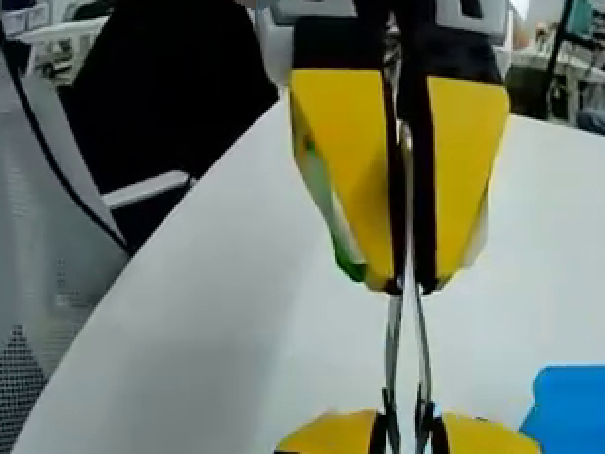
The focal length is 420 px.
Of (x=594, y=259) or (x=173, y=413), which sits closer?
(x=173, y=413)

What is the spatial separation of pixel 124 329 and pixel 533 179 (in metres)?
0.462

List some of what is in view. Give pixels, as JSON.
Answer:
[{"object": "tweezers", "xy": [419, 314]}]

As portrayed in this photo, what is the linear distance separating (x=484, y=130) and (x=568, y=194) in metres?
0.430

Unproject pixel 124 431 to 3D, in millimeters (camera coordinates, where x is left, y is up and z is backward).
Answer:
(102, -105, -190)

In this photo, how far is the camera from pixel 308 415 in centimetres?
20.3

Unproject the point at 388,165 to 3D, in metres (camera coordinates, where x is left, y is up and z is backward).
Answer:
(-0.017, 0.013, -0.083)

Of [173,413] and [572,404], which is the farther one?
[173,413]

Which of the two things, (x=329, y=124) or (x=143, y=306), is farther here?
(x=143, y=306)

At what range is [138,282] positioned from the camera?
289 millimetres

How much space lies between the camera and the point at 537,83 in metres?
1.935

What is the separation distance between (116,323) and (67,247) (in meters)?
0.072

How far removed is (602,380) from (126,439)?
0.796 ft

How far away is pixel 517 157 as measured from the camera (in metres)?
0.500

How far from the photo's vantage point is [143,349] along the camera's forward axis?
23.8cm

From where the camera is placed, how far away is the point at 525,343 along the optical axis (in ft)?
0.774

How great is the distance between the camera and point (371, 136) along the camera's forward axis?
0.085m

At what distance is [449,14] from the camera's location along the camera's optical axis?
101 millimetres
